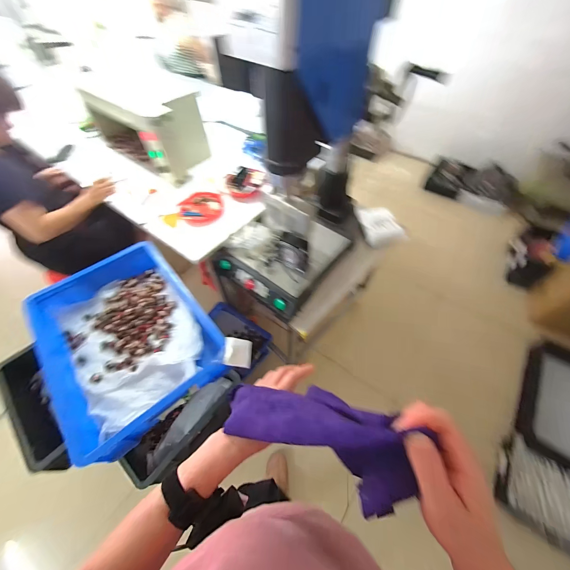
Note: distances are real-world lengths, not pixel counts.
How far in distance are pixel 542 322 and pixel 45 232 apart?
2.629 metres

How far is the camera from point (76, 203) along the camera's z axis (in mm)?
927

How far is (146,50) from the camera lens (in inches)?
61.70

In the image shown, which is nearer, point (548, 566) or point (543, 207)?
point (548, 566)

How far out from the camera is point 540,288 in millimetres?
1585

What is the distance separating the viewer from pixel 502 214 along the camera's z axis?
6.563 ft

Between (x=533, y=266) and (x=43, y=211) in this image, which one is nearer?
(x=43, y=211)

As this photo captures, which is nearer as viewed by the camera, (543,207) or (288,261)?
(288,261)

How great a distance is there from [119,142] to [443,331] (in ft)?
6.001

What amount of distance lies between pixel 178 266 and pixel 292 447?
115.0cm

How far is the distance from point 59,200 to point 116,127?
0.417 m

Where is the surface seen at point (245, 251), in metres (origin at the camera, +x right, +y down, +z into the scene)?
(-0.143, -0.122, 0.904)

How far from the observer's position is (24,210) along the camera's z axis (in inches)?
33.79

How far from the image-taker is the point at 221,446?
31.3cm

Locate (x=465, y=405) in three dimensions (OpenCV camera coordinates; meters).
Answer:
(0.789, 0.528, 1.094)

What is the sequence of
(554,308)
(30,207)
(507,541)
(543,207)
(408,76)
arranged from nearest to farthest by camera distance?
1. (408,76)
2. (30,207)
3. (507,541)
4. (554,308)
5. (543,207)

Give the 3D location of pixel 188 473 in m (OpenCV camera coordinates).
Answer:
(-0.115, 0.226, 0.300)

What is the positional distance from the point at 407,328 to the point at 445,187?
5.504ft

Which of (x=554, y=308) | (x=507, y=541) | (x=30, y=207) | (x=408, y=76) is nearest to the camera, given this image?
(x=408, y=76)

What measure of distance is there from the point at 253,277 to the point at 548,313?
1900mm

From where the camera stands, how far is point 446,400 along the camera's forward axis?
1.123 m

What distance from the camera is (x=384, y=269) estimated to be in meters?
1.317

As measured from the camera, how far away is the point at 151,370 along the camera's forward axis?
0.771 metres
